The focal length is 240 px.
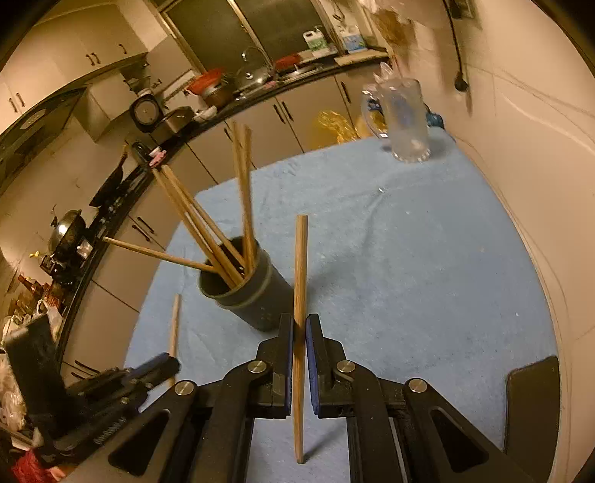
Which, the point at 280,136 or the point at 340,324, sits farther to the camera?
the point at 280,136

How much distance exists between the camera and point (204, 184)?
156.6 centimetres

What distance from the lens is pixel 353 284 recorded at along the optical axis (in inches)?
10.93

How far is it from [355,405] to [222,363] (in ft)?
0.886

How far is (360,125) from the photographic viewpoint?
780mm

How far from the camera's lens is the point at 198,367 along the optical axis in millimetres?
280

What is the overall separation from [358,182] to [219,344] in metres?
0.351

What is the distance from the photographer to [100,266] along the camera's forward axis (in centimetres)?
75.6

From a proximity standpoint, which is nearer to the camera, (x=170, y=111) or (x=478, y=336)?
(x=478, y=336)

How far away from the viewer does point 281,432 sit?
0.187 m

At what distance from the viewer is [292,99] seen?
119.7 centimetres

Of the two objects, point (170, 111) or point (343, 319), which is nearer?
point (343, 319)

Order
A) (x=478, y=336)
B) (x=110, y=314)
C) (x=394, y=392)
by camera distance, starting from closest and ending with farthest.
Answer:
(x=394, y=392), (x=478, y=336), (x=110, y=314)

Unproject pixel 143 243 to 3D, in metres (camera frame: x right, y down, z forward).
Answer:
(-0.790, -0.001, 1.013)

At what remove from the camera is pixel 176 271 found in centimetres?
45.2

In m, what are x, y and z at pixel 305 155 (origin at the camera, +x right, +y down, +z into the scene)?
(0.019, -0.209, 0.543)

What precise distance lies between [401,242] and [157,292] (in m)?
0.481

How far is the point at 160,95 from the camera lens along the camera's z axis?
1.543 metres

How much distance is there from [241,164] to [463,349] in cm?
27.9

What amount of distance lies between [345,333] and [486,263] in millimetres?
195

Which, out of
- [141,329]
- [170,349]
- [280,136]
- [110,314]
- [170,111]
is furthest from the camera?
[170,111]

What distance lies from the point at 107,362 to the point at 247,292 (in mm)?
1006

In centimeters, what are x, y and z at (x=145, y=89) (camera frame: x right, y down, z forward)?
(-129.9, -135.0, 137.0)
